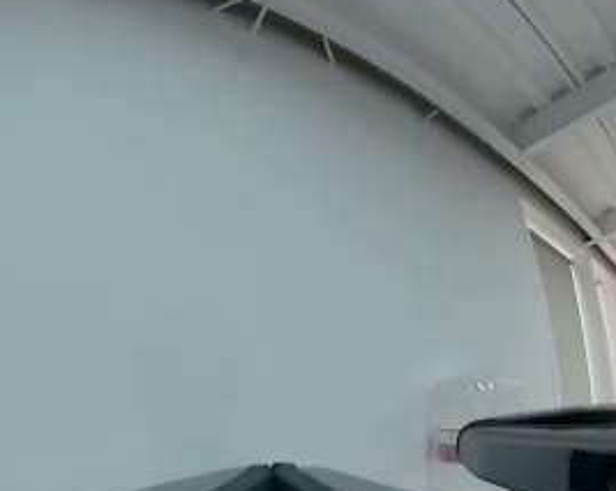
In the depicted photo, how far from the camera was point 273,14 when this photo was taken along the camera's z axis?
4.375 feet

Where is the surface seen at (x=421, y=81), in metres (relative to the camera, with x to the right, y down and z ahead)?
(0.530, -0.767, 1.567)

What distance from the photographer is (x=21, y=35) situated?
739 millimetres

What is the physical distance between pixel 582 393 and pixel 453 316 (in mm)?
2094

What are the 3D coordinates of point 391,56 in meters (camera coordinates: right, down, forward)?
(0.368, -0.824, 1.451)

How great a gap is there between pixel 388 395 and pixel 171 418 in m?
0.621

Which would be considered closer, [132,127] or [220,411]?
[220,411]

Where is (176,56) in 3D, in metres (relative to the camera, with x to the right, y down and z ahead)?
(-0.400, -0.617, 1.013)

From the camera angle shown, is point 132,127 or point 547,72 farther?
point 547,72

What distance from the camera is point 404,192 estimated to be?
138.0 centimetres

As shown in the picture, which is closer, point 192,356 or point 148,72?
point 192,356

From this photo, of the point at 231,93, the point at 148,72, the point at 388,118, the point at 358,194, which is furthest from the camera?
the point at 388,118

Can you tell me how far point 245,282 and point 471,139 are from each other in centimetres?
179.9

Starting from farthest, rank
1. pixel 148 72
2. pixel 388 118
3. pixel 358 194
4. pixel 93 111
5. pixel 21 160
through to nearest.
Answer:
pixel 388 118, pixel 358 194, pixel 148 72, pixel 93 111, pixel 21 160

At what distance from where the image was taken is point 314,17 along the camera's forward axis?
1.276 m

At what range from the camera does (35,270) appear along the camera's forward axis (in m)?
0.569

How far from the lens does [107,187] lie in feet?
2.385

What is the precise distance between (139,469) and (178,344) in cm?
26.9

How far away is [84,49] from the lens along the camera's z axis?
0.837 m

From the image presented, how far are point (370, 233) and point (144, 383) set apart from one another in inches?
32.70

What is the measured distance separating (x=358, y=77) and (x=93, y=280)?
1432mm

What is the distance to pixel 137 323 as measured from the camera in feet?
2.125

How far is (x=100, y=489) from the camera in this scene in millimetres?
472
